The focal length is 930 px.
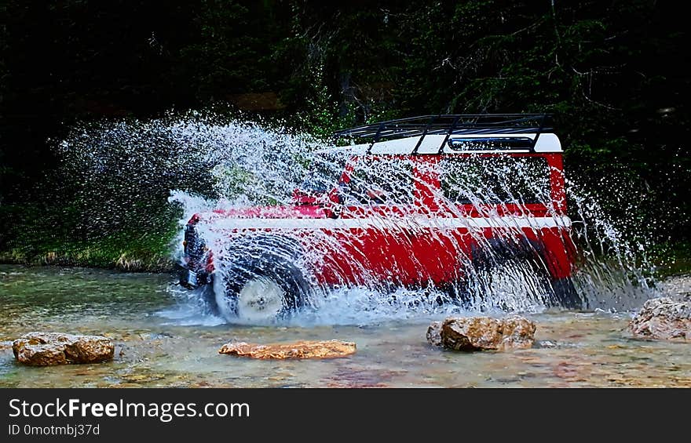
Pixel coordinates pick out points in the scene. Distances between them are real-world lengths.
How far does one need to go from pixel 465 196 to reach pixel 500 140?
933 millimetres

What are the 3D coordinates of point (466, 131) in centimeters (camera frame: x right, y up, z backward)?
(152, 114, -1169)

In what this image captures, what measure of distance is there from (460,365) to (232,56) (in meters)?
27.1

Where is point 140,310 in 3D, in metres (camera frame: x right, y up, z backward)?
(-2.69, -1.17, -12.15)

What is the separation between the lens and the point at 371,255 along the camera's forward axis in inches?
424

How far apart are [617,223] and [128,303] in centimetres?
963

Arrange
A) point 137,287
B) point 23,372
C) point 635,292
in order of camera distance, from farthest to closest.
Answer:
1. point 137,287
2. point 635,292
3. point 23,372

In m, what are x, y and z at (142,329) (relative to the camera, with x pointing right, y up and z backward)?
(-2.27, -1.21, -10.37)

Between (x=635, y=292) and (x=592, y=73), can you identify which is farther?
(x=592, y=73)

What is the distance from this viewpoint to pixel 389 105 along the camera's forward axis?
28797 millimetres

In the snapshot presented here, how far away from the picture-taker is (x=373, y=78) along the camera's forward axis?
27516 millimetres

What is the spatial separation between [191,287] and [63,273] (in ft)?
28.1

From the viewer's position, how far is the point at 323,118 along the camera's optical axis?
21.5m

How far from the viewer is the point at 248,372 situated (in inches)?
306

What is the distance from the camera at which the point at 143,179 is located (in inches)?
970

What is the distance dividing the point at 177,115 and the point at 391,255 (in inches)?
771

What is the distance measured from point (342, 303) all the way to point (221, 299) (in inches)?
55.5

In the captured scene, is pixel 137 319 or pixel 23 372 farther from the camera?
pixel 137 319

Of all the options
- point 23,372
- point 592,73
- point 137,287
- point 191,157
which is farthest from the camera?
point 191,157

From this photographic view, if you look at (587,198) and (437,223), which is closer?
(437,223)

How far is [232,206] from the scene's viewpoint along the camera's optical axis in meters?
11.5

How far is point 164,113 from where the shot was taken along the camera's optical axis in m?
29.3

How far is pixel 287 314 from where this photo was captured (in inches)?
420
